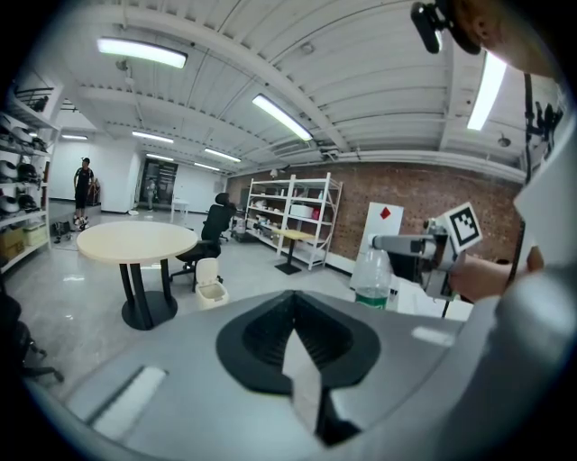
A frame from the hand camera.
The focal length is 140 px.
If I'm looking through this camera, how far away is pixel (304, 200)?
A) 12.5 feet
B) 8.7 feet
B
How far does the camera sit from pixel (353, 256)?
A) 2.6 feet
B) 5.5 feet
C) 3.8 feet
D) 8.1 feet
D
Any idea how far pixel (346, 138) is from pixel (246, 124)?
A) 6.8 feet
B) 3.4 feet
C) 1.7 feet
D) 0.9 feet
A
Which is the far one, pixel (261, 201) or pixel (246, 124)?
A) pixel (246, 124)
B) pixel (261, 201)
B
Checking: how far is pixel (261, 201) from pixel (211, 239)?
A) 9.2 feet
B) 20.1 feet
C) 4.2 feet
A
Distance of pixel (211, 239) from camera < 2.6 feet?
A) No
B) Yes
A
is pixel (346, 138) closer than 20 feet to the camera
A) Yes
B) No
A
